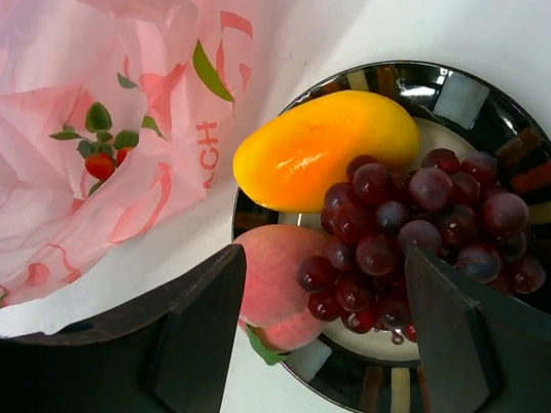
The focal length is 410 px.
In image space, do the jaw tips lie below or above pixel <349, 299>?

above

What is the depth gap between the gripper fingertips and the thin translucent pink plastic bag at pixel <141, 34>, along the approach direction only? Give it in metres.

0.140 metres

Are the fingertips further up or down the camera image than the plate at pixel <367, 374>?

up

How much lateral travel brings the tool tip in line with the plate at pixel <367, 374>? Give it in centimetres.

right: 2.8 centimetres

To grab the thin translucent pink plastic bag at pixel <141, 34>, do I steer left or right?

left

